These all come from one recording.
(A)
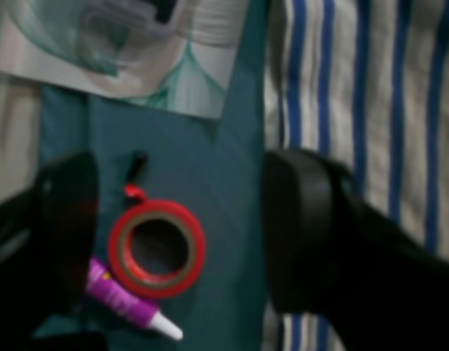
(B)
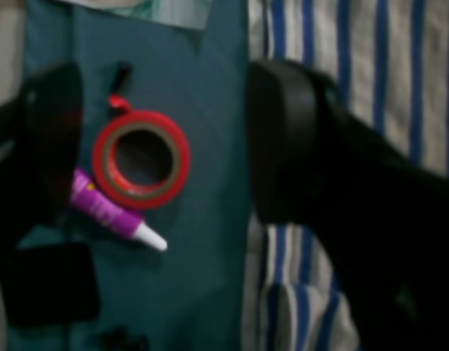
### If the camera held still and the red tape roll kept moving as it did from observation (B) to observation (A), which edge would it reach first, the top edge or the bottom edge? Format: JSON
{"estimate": "the bottom edge"}

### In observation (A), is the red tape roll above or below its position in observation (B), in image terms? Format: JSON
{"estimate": "below"}

